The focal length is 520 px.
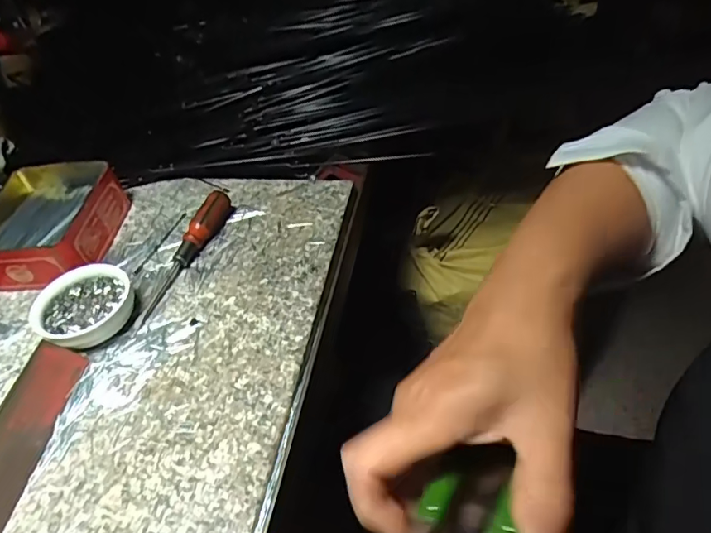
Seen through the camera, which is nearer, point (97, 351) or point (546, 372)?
point (546, 372)

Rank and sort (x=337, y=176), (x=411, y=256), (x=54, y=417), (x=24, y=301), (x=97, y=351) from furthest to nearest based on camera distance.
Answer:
1. (x=411, y=256)
2. (x=337, y=176)
3. (x=24, y=301)
4. (x=97, y=351)
5. (x=54, y=417)

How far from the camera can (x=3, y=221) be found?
0.485 m

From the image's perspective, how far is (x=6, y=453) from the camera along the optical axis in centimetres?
32.8

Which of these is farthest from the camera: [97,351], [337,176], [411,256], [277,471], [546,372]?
[411,256]

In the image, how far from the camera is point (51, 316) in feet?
1.333

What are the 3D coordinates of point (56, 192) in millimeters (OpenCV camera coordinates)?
(-303, -75, 530)

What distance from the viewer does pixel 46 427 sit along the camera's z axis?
0.346 metres

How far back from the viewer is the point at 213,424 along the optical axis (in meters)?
0.340

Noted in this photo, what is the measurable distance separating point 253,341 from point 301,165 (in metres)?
0.221

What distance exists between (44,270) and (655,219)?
0.457 m

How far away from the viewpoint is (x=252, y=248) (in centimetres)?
46.0

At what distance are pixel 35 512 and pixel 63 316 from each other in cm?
14.9

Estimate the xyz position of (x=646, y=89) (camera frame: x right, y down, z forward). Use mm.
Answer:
(492, -298, 882)

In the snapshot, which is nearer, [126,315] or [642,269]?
[642,269]

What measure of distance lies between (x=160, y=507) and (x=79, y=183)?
35.6 cm

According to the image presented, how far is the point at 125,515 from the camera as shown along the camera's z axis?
30.5cm

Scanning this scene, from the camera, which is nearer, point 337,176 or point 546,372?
point 546,372

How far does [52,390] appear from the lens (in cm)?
36.5

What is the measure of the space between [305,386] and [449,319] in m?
0.387

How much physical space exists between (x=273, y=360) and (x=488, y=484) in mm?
178

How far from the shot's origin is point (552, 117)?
75.7cm

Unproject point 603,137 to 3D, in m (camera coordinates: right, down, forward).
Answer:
(0.147, -0.076, 0.310)
